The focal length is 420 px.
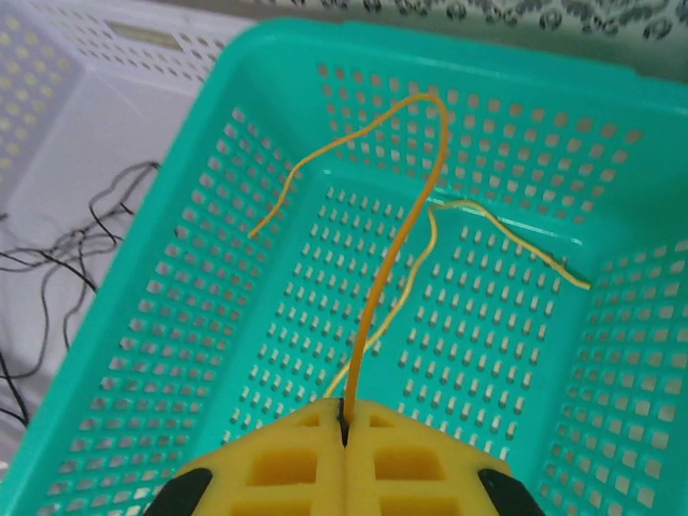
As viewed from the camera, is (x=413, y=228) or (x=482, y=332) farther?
(x=413, y=228)

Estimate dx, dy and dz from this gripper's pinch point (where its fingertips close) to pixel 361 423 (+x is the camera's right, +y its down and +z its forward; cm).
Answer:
(0.3, -0.5, -1.4)

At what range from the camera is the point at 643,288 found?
0.666ft

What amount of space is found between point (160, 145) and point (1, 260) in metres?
0.169

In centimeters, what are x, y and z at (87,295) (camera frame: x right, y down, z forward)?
(-20.1, 2.5, 32.9)

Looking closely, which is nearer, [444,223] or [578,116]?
[578,116]

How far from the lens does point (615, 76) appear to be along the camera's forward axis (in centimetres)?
17.8

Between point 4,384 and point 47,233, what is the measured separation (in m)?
0.123

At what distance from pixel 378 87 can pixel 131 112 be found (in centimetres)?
25.3

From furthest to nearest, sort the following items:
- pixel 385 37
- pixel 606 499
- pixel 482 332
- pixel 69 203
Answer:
pixel 69 203 → pixel 482 332 → pixel 385 37 → pixel 606 499

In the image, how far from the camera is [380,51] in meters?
0.209

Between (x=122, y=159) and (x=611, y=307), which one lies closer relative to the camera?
(x=611, y=307)

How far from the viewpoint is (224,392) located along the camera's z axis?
11.00 inches

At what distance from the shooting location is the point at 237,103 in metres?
0.233

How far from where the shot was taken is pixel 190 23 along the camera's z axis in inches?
10.81

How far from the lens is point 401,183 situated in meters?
0.291

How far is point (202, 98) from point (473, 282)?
192 millimetres

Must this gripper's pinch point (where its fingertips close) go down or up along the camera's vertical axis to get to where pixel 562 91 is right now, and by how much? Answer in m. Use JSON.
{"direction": "up", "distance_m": 0.111}

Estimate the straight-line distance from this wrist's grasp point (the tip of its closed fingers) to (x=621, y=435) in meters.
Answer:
0.153

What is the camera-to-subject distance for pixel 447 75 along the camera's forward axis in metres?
0.204

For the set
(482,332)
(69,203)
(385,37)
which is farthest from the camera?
(69,203)

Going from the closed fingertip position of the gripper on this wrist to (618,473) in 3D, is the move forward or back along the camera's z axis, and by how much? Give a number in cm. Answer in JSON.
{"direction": "forward", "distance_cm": 8.1}

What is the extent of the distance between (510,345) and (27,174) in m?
0.424

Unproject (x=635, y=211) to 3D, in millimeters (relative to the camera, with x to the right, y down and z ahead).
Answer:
(151, -27, 217)

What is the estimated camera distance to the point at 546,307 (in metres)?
0.256

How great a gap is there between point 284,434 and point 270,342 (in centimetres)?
21.6

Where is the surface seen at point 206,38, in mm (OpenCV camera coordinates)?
(-92, -150, 279)
